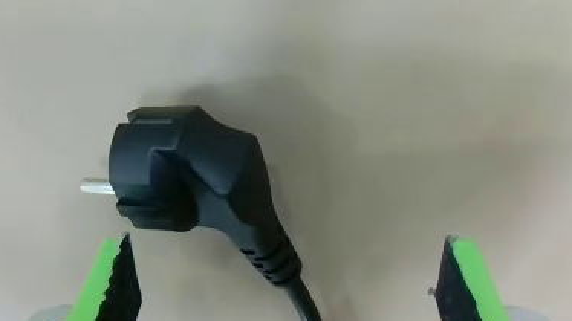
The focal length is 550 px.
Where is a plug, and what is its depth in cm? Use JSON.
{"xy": [187, 171], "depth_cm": 14.3}
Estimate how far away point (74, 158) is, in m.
0.179
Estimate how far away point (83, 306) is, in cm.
10.8
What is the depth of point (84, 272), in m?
0.190
